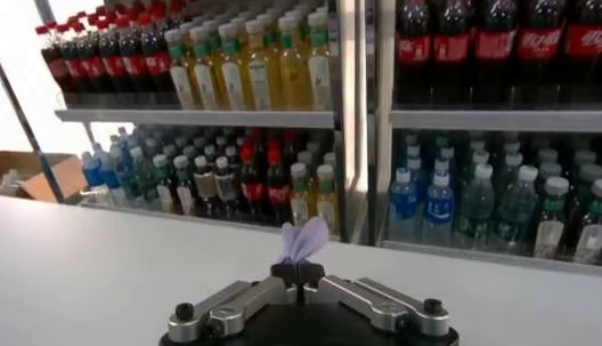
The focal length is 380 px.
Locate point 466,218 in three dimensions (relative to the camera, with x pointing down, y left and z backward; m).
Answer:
(0.103, -0.372, -0.857)

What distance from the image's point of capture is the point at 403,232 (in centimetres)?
92.2

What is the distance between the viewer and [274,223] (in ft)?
3.405

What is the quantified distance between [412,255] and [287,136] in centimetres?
76.0

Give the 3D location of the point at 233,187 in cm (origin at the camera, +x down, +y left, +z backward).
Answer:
(4.1, 18.6, -102.4)

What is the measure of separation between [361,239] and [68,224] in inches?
27.60

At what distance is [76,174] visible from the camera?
203.8 centimetres

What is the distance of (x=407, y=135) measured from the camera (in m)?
1.017

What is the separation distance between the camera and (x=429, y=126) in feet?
2.611

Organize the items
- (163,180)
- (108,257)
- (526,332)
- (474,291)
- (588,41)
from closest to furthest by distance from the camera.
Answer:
1. (526,332)
2. (474,291)
3. (108,257)
4. (588,41)
5. (163,180)

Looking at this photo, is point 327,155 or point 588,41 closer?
point 588,41

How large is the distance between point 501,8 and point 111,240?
0.717 meters

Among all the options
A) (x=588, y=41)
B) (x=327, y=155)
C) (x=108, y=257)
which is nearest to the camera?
(x=108, y=257)

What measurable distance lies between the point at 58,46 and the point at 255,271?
1051 millimetres

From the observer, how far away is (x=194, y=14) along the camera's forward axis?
105.3 centimetres

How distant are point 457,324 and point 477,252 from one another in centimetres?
67.8

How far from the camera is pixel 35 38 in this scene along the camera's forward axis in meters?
1.871

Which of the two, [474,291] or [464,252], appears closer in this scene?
[474,291]

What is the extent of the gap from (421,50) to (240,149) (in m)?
0.557

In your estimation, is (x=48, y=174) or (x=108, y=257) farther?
(x=48, y=174)

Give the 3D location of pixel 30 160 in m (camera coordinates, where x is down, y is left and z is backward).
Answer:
(-0.076, 1.625, -2.194)

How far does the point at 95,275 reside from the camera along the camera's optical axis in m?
0.339

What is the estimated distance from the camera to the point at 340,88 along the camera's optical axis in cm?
70.1
